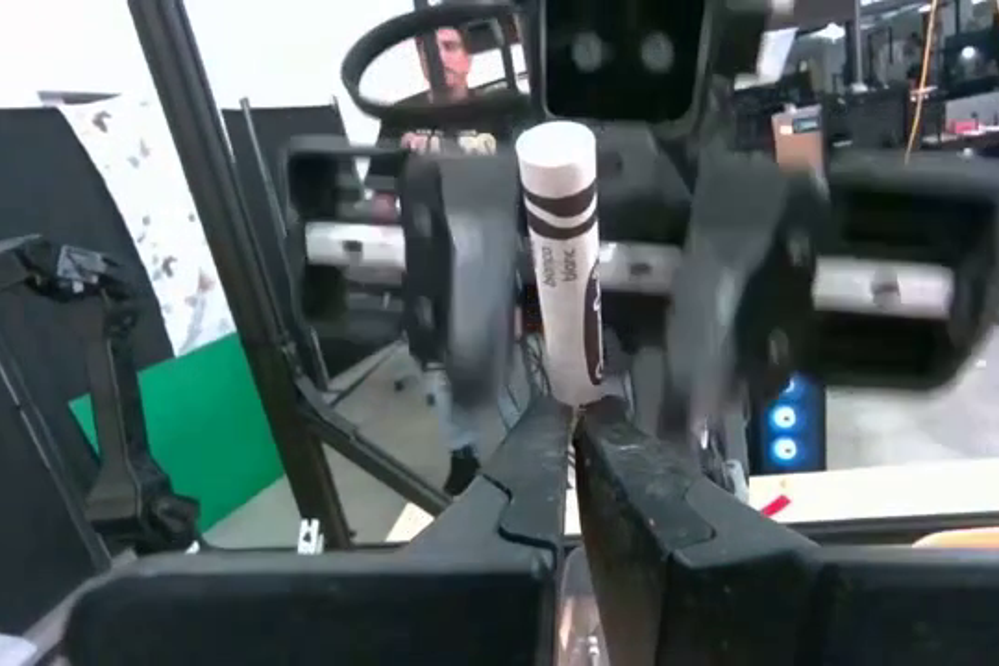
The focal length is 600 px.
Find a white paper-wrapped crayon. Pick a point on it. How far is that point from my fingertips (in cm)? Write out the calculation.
Where the fingertips would meet: at (580, 432), depth ≈ 10.9 cm
White paper-wrapped crayon: at (559, 259), depth ≈ 9.3 cm
Forward = object depth - fingertip depth = 9.3 - 10.9 = -1.6 cm
Right of the fingertips ≈ -0.5 cm
Down from the fingertips ≈ -2.9 cm
Straight-line distance = √(forward² + right² + down²) = √((-1.6)² + (-0.5)² + (-2.9)²) = 3.3 cm
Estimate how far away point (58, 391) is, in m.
2.200
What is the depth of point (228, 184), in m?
0.546
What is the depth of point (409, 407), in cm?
336.4
